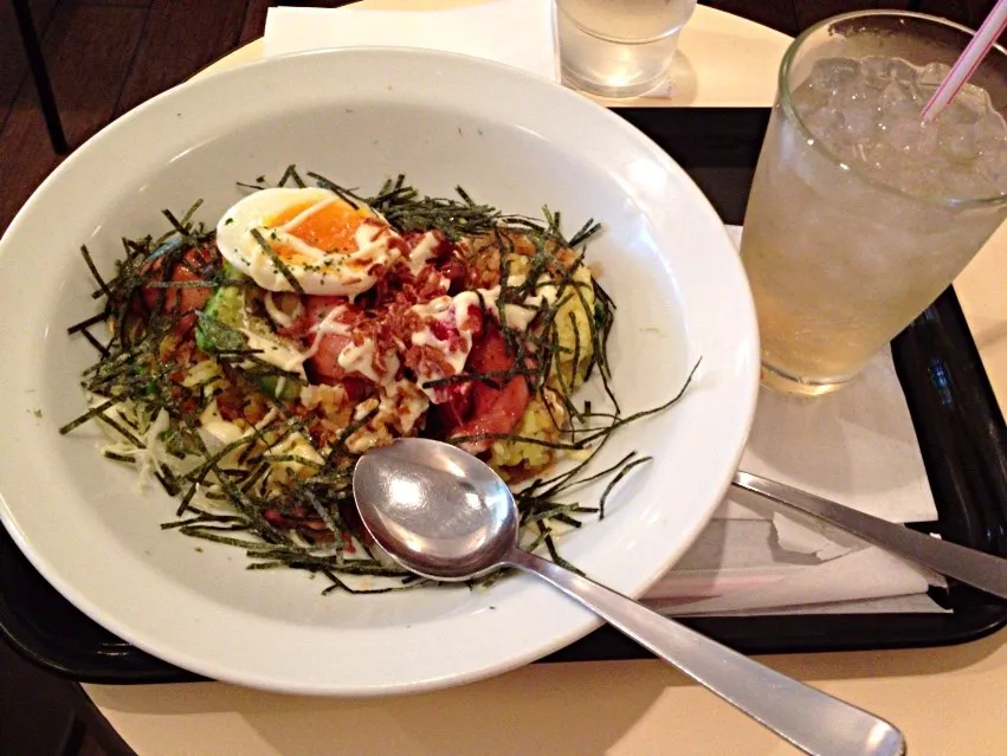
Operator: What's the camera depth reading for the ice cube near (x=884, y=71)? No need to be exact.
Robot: ~0.43 m
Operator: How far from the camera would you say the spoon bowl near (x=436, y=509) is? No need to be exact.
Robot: ~0.39 m
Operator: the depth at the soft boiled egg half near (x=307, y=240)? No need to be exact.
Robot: ~0.43 m
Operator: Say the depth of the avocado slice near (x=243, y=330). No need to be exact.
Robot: ~0.42 m
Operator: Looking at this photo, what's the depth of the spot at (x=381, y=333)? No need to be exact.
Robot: ~0.42 m
